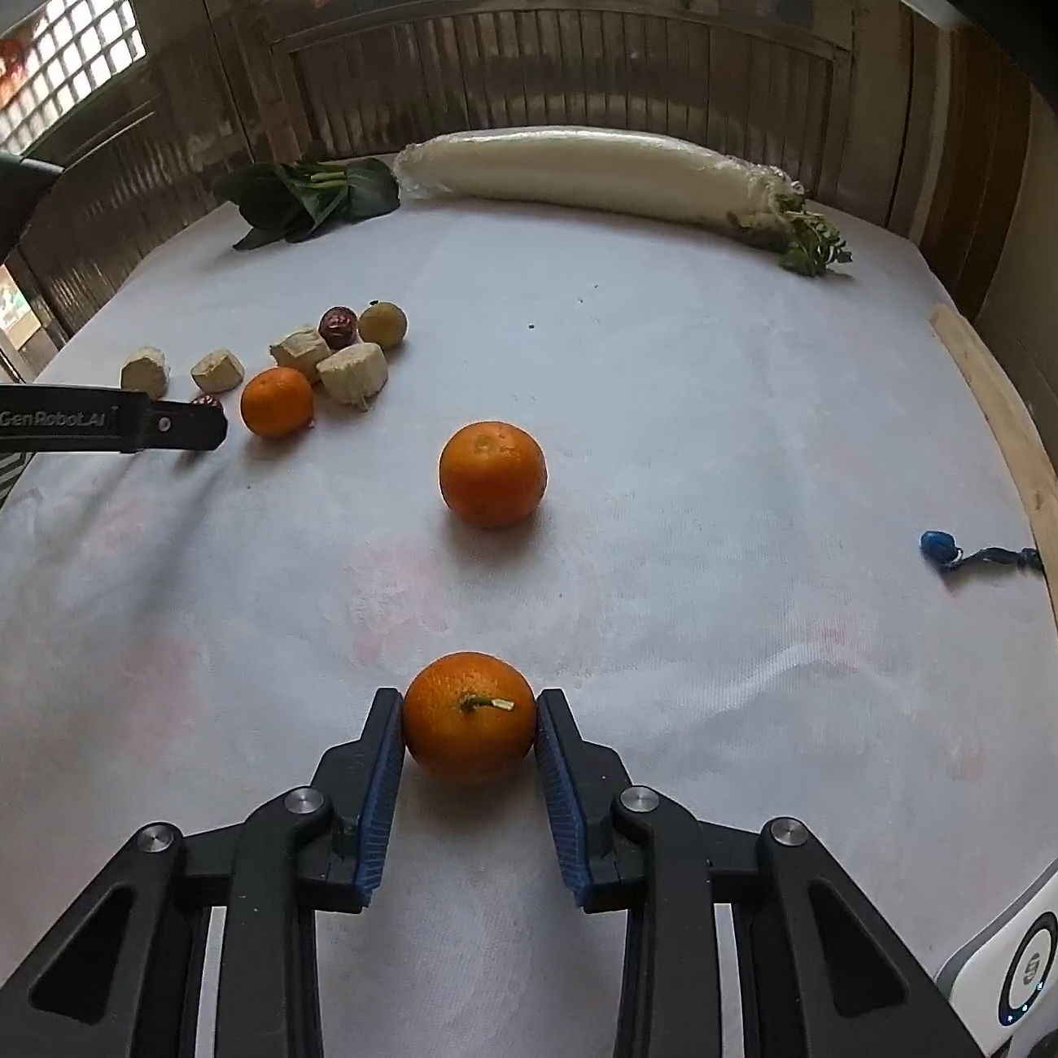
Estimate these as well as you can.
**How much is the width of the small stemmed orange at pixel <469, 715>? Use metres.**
0.030

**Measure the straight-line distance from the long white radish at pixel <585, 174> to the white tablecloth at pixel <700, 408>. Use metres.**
0.232

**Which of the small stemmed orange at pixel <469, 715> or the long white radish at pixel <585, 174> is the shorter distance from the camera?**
small stemmed orange

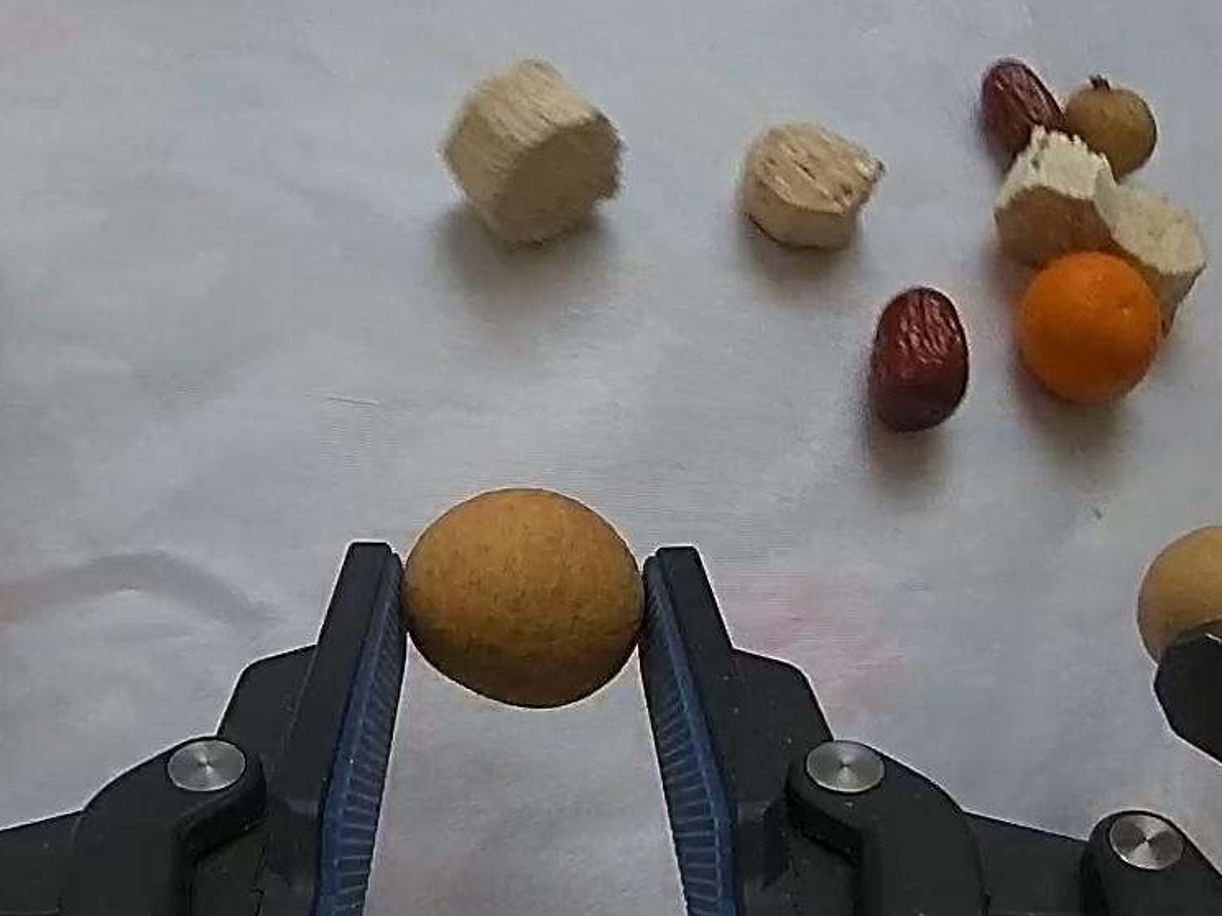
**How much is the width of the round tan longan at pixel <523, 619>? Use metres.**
0.027

